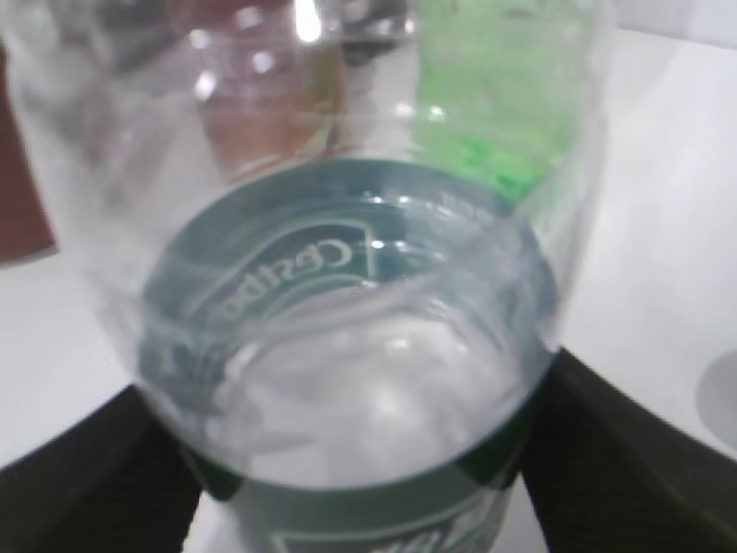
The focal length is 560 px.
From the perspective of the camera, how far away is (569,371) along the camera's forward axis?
9.7 centimetres

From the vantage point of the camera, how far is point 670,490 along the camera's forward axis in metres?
0.065

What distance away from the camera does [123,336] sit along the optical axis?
16.9 cm

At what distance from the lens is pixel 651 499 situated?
0.065 m

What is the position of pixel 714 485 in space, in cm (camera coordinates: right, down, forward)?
(4.0, 2.7, 6.6)

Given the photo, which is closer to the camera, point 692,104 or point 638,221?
point 638,221

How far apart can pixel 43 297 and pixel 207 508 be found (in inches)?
3.95

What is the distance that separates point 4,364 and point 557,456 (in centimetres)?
15.6

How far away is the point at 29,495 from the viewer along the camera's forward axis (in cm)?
6.6

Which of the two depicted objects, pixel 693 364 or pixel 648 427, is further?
pixel 693 364

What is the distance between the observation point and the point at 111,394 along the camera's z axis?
159 mm

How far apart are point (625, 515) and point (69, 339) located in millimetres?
161

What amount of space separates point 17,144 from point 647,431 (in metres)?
0.183

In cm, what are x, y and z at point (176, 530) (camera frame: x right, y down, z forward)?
(-3.3, 4.7, 9.7)

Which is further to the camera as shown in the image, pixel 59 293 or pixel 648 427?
pixel 59 293

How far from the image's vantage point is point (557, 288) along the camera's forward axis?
0.571ft

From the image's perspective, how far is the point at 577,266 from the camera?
18.1 centimetres

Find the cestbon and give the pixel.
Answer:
(356, 333)
